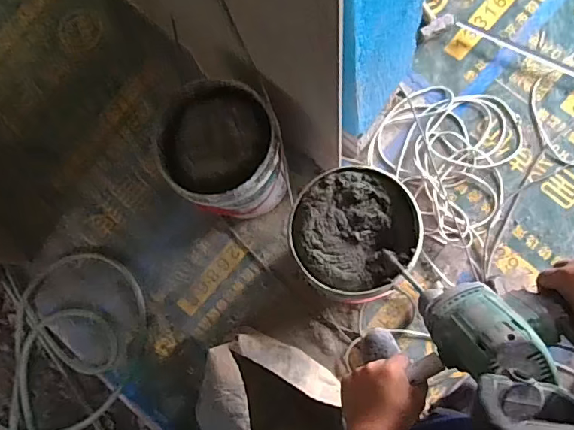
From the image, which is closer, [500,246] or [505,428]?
[505,428]

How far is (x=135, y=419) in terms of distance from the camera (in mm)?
1463

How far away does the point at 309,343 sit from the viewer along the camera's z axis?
4.622ft

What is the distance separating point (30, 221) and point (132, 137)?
0.44m

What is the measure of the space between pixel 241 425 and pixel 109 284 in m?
0.69

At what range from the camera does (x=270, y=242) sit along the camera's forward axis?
147.5 cm

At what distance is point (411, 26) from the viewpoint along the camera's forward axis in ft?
3.56

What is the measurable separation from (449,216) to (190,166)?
74.8 centimetres

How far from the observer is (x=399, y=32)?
105.1 cm

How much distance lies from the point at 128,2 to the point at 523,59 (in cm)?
126.2

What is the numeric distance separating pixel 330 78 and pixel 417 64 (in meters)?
0.69

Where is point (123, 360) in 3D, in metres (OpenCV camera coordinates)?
(-0.508, 0.457, 1.484)

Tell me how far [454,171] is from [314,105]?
0.58m

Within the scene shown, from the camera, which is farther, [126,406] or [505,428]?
[126,406]

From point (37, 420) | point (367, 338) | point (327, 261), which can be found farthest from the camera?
point (37, 420)

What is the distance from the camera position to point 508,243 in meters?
1.37

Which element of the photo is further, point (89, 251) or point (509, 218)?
point (89, 251)

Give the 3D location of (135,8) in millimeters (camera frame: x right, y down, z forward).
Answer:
(-496, -672, 1695)

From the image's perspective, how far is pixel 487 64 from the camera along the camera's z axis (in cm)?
148.3

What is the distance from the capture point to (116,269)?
5.056ft

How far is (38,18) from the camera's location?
1.77m

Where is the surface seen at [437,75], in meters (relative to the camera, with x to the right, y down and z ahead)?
(0.463, -0.420, 1.494)

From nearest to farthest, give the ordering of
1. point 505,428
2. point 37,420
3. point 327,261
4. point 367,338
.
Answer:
point 505,428
point 327,261
point 367,338
point 37,420
